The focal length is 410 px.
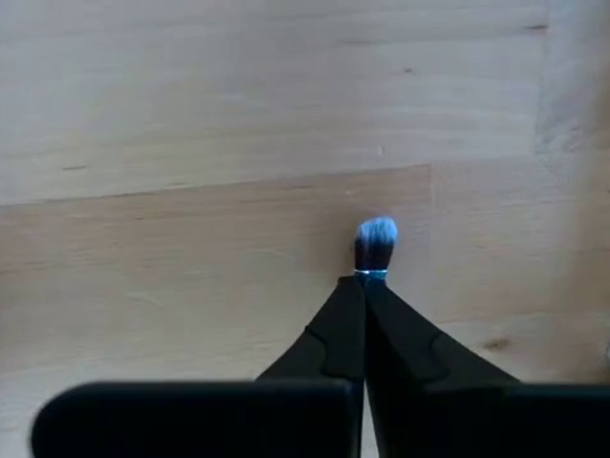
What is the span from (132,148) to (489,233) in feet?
0.289

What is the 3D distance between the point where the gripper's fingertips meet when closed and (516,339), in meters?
0.049

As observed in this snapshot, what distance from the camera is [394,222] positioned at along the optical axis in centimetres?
10.0

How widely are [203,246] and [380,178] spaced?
0.151ft

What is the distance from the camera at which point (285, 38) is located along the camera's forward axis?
0.086 metres

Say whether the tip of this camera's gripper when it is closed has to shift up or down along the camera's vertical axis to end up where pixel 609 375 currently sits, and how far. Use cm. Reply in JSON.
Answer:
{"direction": "down", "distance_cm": 2.9}

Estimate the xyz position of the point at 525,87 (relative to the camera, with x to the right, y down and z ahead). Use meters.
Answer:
(0.049, -0.032, 0.089)

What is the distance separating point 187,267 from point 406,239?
2.18 inches

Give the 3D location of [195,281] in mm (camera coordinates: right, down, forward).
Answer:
(-28, 13, 107)

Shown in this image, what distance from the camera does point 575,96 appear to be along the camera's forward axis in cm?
9.0

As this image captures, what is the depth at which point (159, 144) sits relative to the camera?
3.72 inches

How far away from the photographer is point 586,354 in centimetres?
12.1

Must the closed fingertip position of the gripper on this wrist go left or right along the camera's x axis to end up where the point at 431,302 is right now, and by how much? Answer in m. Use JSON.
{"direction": "right", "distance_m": 0.018}

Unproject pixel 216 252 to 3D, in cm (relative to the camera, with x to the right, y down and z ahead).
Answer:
(-2.2, 0.6, 10.3)

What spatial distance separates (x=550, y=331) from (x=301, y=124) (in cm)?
9.3

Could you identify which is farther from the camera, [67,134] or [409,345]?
[67,134]

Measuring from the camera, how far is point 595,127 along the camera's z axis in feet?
0.304

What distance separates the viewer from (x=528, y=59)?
8.7 cm

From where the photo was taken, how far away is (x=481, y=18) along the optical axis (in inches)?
3.39

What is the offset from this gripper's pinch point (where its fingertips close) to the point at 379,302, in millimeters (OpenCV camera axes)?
(0, -2, -21)

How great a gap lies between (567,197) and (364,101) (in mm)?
57

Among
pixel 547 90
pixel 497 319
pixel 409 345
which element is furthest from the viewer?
pixel 497 319

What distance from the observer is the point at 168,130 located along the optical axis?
0.306 feet

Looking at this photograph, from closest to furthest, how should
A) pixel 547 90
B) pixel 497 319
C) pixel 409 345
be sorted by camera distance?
pixel 409 345
pixel 547 90
pixel 497 319

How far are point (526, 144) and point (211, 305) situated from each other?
0.287 ft
